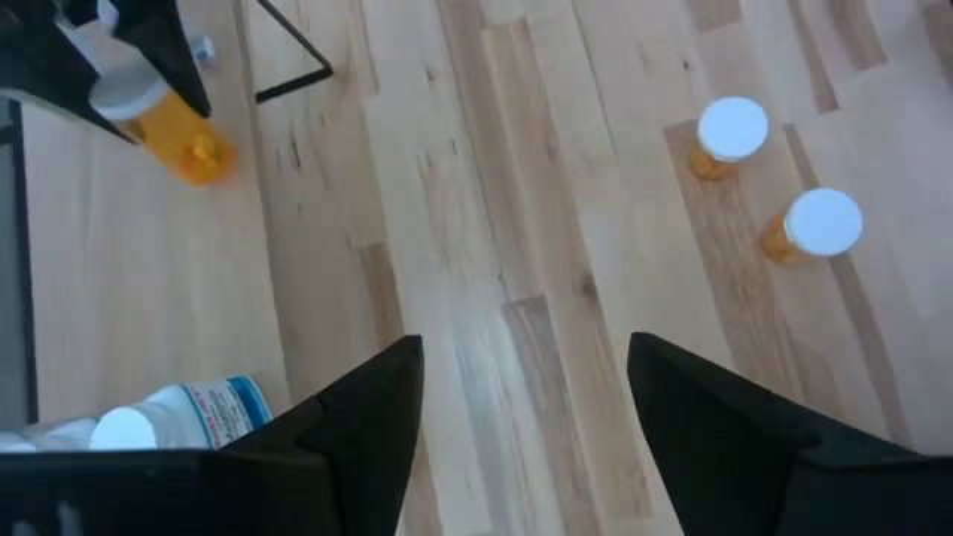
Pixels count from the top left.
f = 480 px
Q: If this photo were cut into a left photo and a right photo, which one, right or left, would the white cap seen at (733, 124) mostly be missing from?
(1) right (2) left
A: (2) left
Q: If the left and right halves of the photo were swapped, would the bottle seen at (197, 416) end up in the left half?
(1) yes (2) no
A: (2) no
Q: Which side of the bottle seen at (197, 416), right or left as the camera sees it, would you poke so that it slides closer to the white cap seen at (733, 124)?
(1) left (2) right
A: (1) left
